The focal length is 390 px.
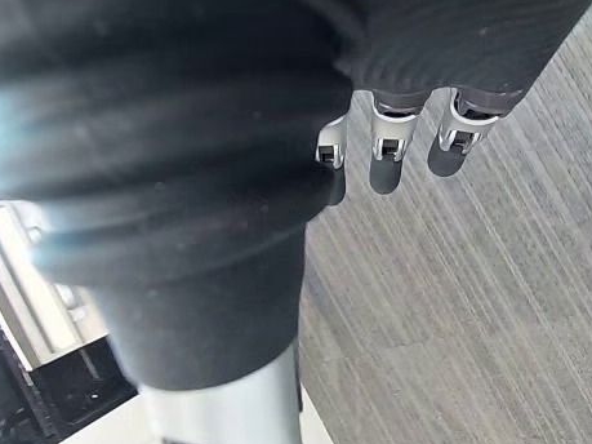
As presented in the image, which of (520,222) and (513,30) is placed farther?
(520,222)

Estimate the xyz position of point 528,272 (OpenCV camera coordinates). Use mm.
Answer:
(382, 84, 635)

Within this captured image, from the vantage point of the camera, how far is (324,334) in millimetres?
1059

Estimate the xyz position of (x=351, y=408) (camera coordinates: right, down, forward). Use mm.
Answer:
(166, 556, 1137)

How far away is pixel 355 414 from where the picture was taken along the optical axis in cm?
113.5

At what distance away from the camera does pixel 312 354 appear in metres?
1.138

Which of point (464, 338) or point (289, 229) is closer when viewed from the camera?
point (289, 229)

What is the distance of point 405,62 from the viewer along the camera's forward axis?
0.105 meters

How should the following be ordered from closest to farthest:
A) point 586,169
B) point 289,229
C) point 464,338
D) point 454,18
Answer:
point 289,229 < point 454,18 < point 586,169 < point 464,338

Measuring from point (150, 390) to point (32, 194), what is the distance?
42mm

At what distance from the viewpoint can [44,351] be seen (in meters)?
0.663

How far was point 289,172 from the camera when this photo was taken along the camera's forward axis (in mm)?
61

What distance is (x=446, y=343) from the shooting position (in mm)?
808

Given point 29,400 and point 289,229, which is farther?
point 29,400

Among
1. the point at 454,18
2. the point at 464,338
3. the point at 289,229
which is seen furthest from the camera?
the point at 464,338

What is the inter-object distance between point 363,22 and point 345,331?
3.209ft

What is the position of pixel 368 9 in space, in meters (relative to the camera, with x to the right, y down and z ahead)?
(0.013, -0.039, 0.073)

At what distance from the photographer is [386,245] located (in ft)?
2.623

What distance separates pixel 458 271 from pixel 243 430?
2.342 feet

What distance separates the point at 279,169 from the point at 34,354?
777mm

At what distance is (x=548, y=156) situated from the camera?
0.543 metres

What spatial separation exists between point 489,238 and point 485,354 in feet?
0.856

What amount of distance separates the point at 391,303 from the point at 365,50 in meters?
0.820
